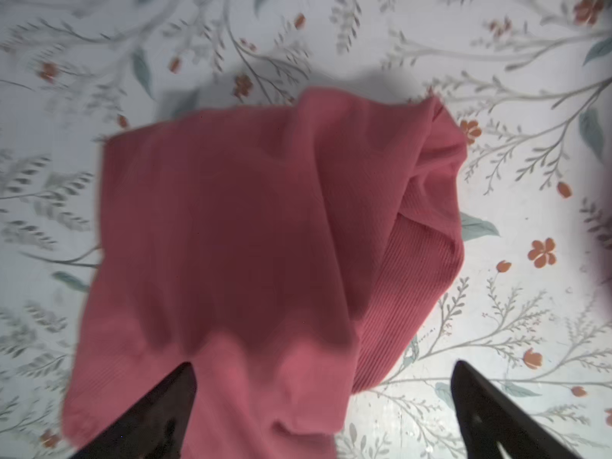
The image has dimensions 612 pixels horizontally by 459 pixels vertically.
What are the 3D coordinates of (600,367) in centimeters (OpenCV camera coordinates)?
(17.5, 7.7, 14.1)

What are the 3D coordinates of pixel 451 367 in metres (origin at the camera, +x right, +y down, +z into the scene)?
(0.091, 0.080, 0.155)

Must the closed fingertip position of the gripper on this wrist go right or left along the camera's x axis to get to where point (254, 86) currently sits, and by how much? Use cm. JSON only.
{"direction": "left", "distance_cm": 3.9}

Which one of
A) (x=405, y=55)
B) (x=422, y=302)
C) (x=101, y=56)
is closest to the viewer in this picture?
(x=422, y=302)

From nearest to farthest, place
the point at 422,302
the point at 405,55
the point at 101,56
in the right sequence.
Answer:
the point at 422,302
the point at 405,55
the point at 101,56

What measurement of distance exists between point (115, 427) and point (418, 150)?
5.40 inches

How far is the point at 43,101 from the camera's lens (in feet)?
0.640

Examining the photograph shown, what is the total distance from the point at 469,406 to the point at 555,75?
17.7 cm

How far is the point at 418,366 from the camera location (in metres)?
0.158

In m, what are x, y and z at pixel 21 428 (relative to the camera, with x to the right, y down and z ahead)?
(-0.211, 0.139, 0.206)

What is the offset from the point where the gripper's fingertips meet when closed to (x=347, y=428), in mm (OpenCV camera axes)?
(22, 71, 72)

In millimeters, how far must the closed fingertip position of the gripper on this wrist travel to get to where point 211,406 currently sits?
60

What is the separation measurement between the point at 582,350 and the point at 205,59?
0.953 ft

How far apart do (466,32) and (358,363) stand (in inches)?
7.49

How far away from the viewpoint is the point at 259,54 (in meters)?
0.169

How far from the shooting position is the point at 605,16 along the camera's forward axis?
136mm

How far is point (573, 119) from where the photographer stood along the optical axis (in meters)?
0.140

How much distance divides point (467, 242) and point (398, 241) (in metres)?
0.052

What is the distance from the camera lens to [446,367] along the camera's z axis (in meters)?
0.155

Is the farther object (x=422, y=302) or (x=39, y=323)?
(x=39, y=323)

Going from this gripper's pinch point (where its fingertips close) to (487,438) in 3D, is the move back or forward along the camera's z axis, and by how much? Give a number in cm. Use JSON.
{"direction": "back", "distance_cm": 2.0}

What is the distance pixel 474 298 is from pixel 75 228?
0.896 feet

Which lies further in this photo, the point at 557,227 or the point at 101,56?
the point at 101,56

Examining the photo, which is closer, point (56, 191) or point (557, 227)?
point (557, 227)

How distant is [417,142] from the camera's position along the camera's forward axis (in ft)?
0.375

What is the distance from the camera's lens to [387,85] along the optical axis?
0.513ft

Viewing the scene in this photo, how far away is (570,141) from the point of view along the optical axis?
0.460 ft
